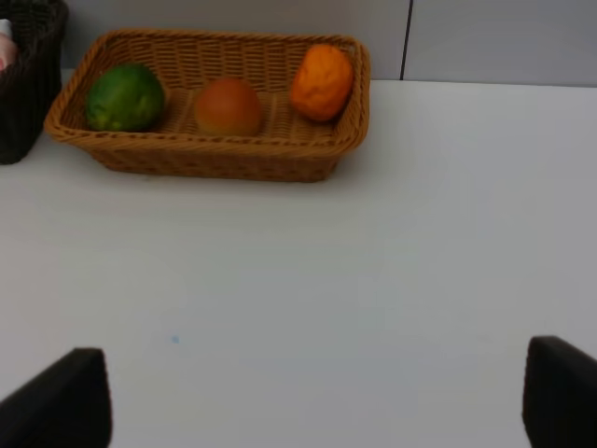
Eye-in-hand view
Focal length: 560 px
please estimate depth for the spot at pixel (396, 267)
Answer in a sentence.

The spot at pixel (396, 267) lies at roughly 19.0 in from the camera.

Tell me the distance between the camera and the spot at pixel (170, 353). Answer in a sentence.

The spot at pixel (170, 353) has a depth from the camera of 16.8 in.

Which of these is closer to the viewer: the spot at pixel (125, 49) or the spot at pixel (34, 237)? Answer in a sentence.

Of the spot at pixel (125, 49) and the spot at pixel (34, 237), the one in front from the camera's view is the spot at pixel (34, 237).

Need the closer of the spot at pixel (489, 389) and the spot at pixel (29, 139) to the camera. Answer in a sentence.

Checking the spot at pixel (489, 389) against the spot at pixel (29, 139), the one with less depth is the spot at pixel (489, 389).

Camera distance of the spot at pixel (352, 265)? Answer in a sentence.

In camera coordinates, the spot at pixel (352, 265) has a depth of 19.1 in.

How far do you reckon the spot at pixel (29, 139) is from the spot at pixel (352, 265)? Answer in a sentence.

The spot at pixel (29, 139) and the spot at pixel (352, 265) are 14.5 in apart.

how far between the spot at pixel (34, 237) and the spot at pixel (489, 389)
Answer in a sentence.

Taking depth into account, the spot at pixel (34, 237) and the spot at pixel (489, 389) are 16.0 in apart.

